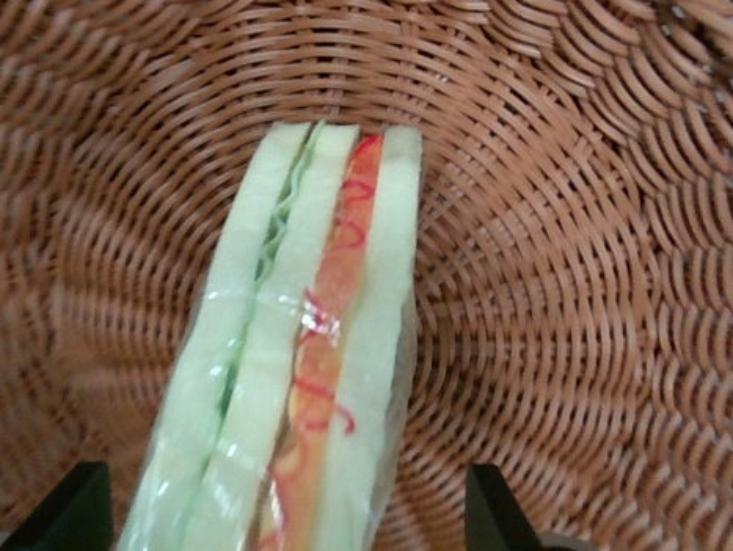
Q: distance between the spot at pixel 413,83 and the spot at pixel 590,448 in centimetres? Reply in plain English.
I'd say 13.9 cm.

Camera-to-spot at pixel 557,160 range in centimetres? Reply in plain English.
It's about 19.4 cm away.

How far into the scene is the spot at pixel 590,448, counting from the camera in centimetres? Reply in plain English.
It's roughly 21.6 cm from the lens.

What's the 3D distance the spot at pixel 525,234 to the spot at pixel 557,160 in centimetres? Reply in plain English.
Roughly 2.5 cm in a straight line.

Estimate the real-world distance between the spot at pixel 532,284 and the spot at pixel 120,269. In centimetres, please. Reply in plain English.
~14.5 cm

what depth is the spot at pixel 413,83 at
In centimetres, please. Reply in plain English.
Looks like 19.7 cm.

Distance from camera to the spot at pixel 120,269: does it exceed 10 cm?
Yes.

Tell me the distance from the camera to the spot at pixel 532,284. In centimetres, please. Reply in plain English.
The camera is 20.4 cm from the spot at pixel 532,284.

